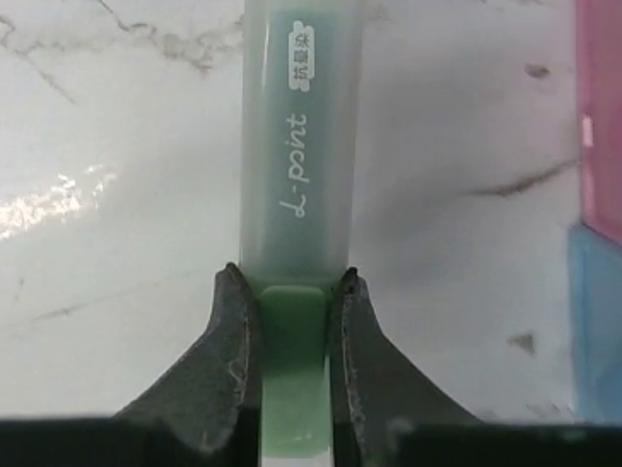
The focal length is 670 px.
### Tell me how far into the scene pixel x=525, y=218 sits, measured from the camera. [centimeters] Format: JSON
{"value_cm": 19.9}

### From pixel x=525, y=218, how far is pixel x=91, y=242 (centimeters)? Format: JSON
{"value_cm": 12.4}

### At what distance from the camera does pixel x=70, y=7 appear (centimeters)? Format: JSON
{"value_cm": 15.9}

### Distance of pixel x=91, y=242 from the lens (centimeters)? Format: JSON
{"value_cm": 17.9}

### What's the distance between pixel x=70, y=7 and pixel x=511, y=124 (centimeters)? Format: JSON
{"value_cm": 12.1}

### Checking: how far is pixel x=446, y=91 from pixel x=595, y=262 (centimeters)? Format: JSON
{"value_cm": 6.7}

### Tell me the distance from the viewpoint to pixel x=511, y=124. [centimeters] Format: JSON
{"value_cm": 18.8}

